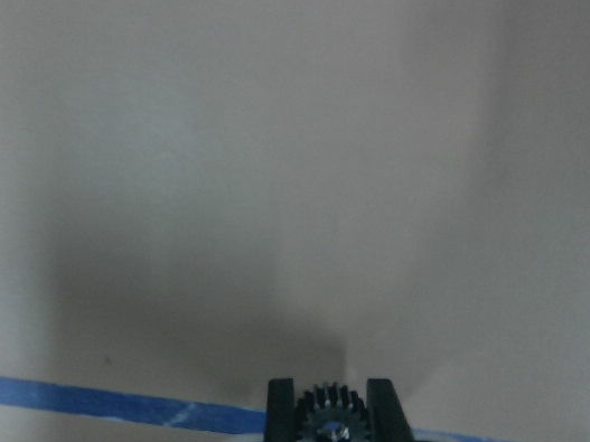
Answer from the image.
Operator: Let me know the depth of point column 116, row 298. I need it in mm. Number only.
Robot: 160
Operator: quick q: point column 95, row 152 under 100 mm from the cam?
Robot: No.
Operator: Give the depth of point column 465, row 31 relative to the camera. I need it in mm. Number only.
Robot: 144
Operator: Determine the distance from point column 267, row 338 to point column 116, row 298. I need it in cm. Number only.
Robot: 4.8
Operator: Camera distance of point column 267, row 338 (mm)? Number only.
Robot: 162
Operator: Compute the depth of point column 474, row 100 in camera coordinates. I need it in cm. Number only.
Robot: 14.8
